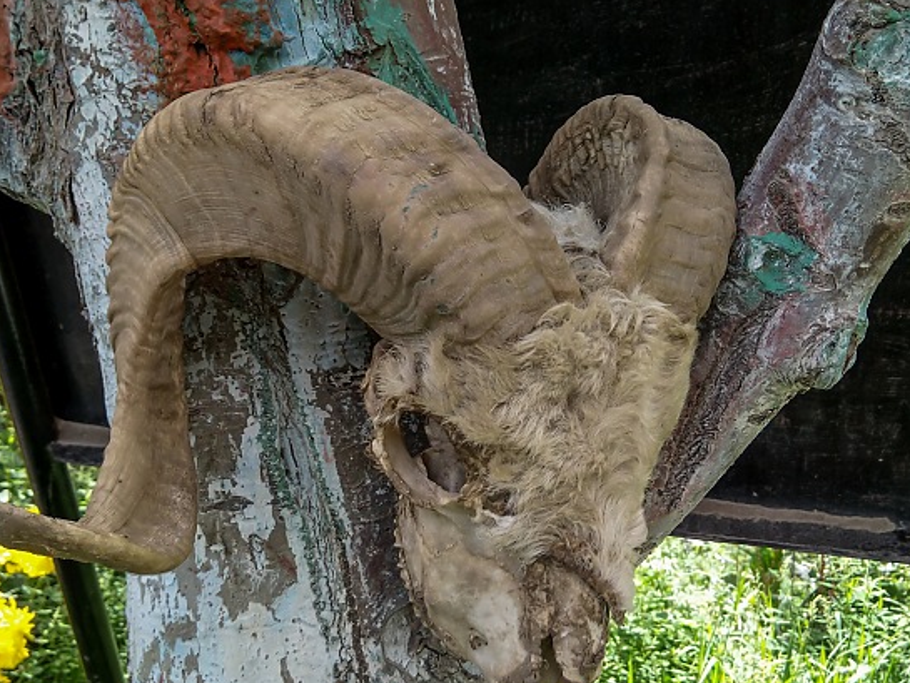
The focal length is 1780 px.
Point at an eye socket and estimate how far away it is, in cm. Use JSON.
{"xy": [421, 458], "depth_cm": 97.3}
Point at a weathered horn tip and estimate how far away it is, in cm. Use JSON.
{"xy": [72, 540], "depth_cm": 90.8}
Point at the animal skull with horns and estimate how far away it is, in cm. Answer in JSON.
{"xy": [458, 323], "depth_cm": 90.7}
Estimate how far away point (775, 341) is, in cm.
99.8
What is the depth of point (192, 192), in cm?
93.2
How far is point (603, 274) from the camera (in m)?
0.95
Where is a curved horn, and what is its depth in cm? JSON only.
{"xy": [306, 219], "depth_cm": 91.0}
